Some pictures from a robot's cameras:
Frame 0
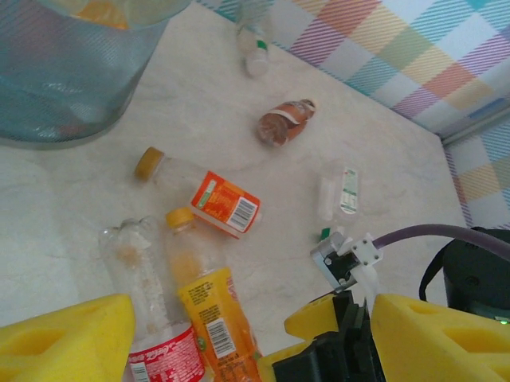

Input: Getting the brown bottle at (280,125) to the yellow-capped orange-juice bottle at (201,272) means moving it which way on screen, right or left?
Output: left
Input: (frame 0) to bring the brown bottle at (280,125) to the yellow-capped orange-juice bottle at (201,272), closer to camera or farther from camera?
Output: closer
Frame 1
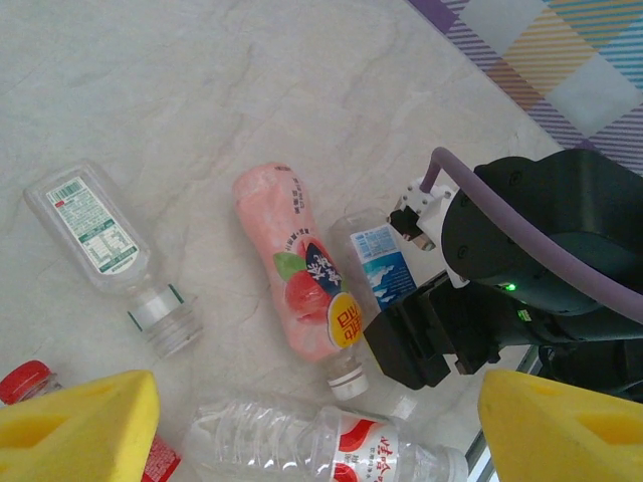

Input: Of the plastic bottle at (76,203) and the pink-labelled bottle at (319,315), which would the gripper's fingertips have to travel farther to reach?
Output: plastic bottle
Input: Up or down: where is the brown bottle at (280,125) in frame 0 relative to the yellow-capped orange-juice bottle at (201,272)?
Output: up
